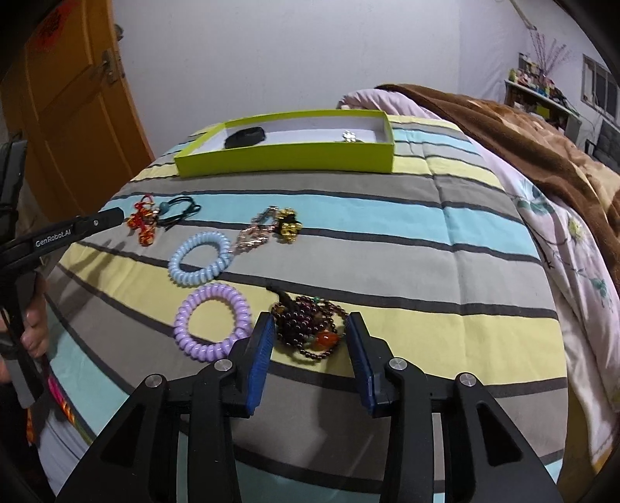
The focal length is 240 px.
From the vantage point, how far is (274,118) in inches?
13.52

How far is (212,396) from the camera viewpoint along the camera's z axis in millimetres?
61

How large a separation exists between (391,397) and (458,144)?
1.190 ft

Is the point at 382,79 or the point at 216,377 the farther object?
the point at 382,79

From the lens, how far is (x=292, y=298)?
14.2 centimetres

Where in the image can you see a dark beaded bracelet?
[310,329]

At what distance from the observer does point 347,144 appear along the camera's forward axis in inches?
8.40

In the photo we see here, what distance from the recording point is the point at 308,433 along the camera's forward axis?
9.0cm

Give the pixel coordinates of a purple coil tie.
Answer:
[211,327]

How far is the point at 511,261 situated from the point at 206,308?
0.741 ft

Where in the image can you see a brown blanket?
(523, 132)

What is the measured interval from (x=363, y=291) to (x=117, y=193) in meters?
0.439

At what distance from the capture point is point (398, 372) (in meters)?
0.071

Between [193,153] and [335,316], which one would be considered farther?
[193,153]

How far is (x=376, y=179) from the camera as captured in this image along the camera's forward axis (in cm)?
22.1

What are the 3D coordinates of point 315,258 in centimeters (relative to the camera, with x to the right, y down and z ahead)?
(0.5, -0.1, 16.3)

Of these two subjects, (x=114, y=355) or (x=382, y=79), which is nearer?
(x=114, y=355)

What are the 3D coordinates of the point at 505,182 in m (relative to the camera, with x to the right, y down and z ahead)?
(0.337, -0.133, 0.286)

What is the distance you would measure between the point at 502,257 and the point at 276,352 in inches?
6.93

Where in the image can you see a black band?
(246, 137)

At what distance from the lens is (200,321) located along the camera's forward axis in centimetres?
13.7

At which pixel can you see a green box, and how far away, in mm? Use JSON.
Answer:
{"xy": [287, 161], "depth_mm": 242}

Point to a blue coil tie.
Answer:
(200, 257)
